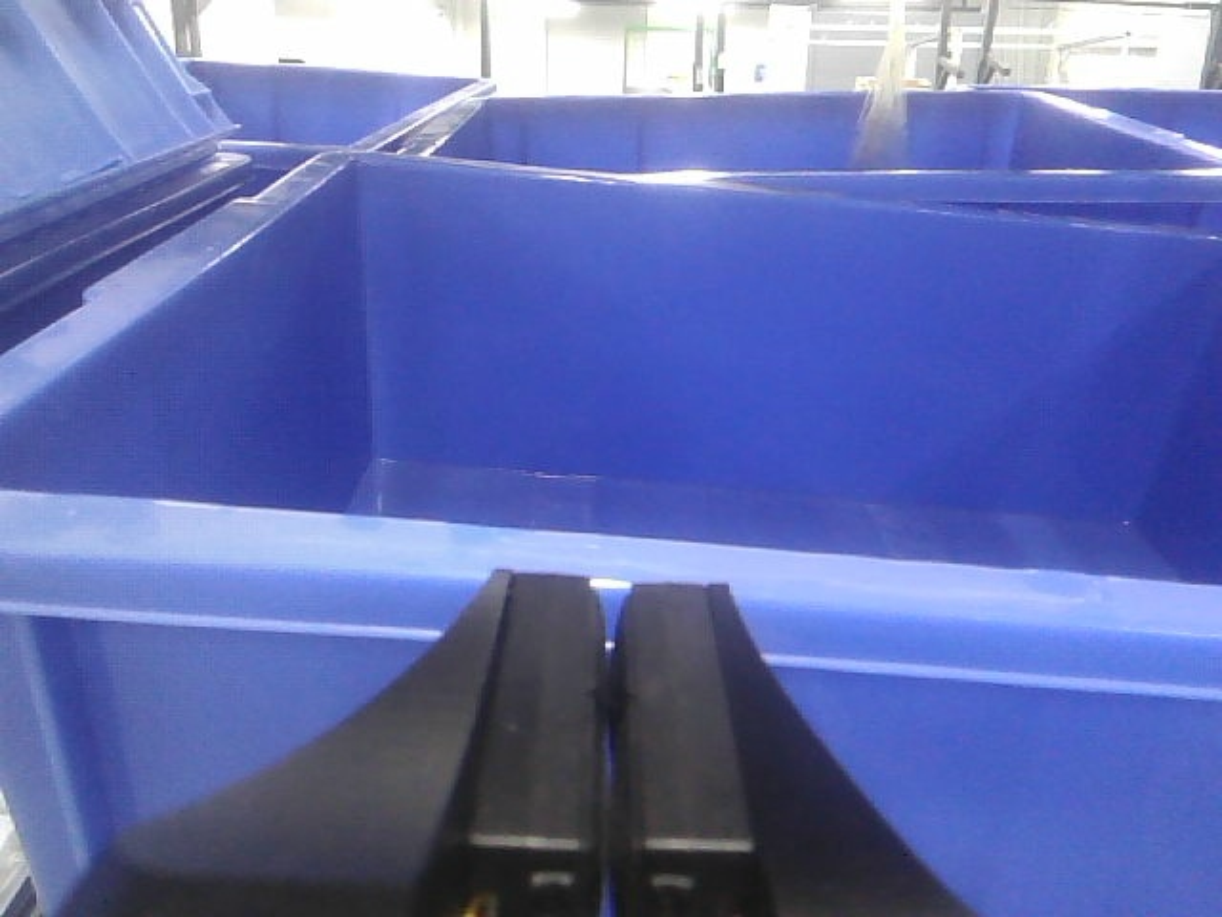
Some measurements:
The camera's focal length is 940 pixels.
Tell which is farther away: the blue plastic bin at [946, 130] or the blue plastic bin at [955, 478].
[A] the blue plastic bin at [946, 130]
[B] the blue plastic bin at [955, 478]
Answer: [A]
